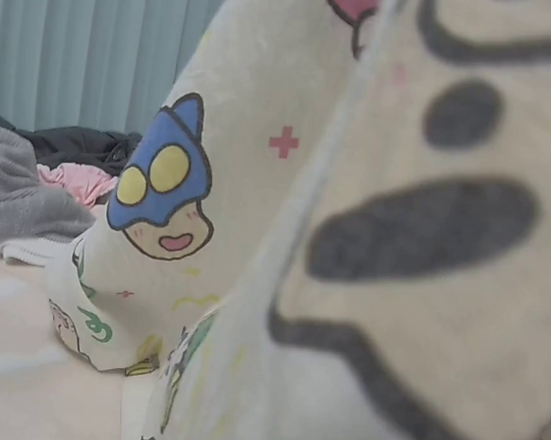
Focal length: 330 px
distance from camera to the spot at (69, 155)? 44.5 centimeters
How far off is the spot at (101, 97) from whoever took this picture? 126.7 centimeters
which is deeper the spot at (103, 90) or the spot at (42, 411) the spot at (103, 90)
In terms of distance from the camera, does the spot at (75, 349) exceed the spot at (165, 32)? no
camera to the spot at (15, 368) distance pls 11.4 centimeters
